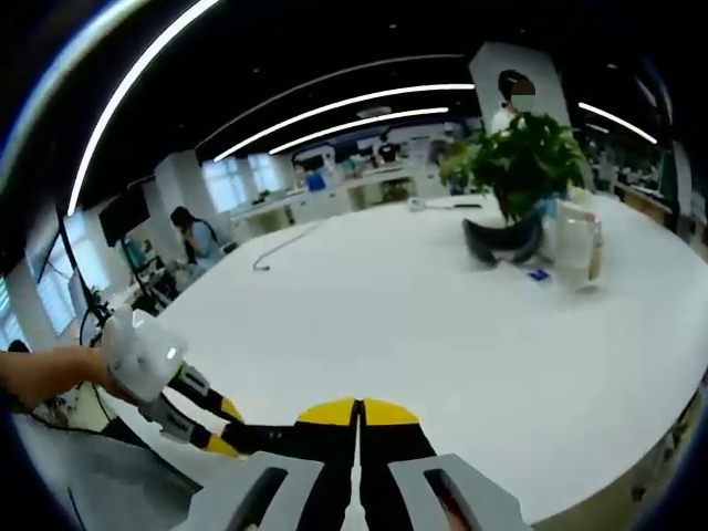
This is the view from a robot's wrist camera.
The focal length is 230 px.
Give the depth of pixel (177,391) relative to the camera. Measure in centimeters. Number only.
18.8

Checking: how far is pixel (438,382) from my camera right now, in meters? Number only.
0.245

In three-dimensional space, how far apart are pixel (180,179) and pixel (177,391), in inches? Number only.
176.5

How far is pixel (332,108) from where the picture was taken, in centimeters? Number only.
360.0

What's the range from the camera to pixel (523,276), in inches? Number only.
14.2

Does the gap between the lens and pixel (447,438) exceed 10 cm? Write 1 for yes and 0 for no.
1

